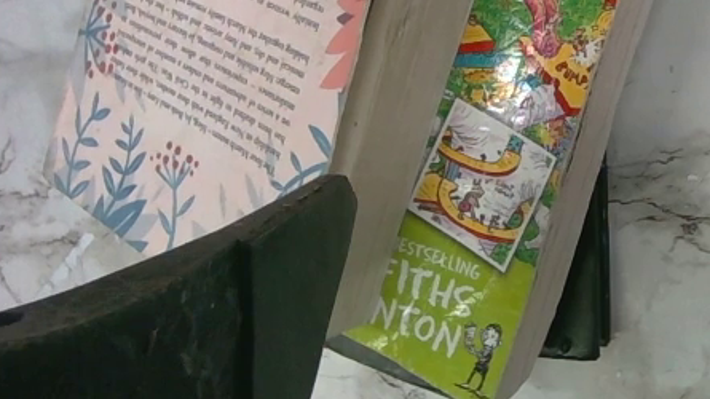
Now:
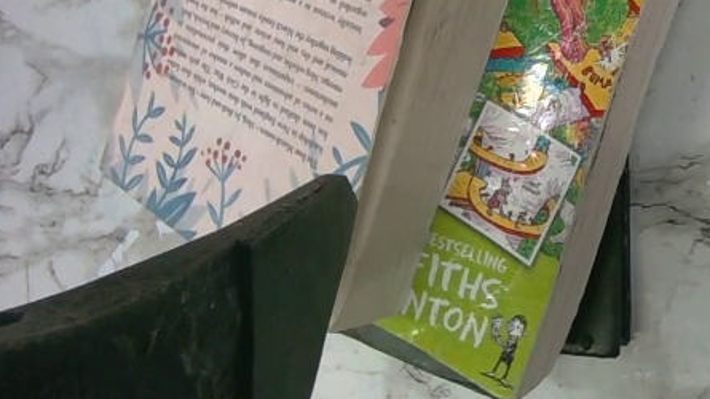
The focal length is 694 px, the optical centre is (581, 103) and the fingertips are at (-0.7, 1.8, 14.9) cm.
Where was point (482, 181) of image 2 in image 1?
[452, 183]
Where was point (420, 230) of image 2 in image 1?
[388, 236]
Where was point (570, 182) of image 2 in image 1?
[545, 185]
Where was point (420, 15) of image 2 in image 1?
[381, 10]
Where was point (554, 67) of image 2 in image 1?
[526, 63]
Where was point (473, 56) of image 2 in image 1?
[440, 51]
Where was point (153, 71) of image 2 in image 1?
[97, 69]
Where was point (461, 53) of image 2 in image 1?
[428, 48]
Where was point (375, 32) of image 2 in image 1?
[334, 29]
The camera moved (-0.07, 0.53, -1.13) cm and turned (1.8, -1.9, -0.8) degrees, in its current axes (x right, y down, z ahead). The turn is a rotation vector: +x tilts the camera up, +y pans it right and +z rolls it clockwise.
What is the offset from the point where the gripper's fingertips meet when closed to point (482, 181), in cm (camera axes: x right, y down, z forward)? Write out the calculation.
Same point in image 1: (452, 183)
Lens distortion: small
With the camera's turn undone = (452, 183) rotated by (-1.8, 1.9, 0.8) degrees = (474, 203)
Disparity in y = 203 - 181 = 22 px
Pixels from centre = 203 - 103 = 100 px
Depth = (focal length · move down - pixels from centre · move ahead) / disparity = (694 · 0.53 - 100 · (-1.13)) / 22 = (367.82 - (-113)) / 22 = 480.82 / 22 = 21.9 cm
Right of the camera = (x - centre x) · depth / focal length = (482 - 581) · 21.9 / 694 = -3.1 cm
Down from the camera = (y - centre y) · depth / focal length = (181 - 103) · 21.9 / 694 = 2.5 cm
From the fingertips = (right, down, depth) - fingertips = (-3.1, 2.5, 21.9) - (-0.7, 1.8, 14.9) = (-2.4, 0.7, 7.0) cm
Between the fingers? no
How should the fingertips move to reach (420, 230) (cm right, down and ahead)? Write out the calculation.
Same point in image 1: (388, 236)
Lens distortion: small
With the camera's turn undone = (388, 236) rotated by (-1.8, 1.9, 0.8) degrees = (409, 255)
Disparity in y = 255 - 230 = 25 px
Pixels from centre = 255 - 103 = 152 px
Depth = (focal length · move down - pixels from centre · move ahead) / disparity = (694 · 0.53 - 152 · (-1.13)) / 25 = (367.82 - (-171.76)) / 25 = 539.58 / 25 = 21.6 cm
Right of the camera = (x - centre x) · depth / focal length = (420 - 581) · 21.6 / 694 = -5.0 cm
Down from the camera = (y - centre y) · depth / focal length = (230 - 103) · 21.6 / 694 = 4.0 cm
From the fingertips = (right, down, depth) - fingertips = (-5.0, 4.0, 21.6) - (-0.7, 1.8, 14.9) = (-4.3, 2.2, 6.7) cm
Between the fingers? no
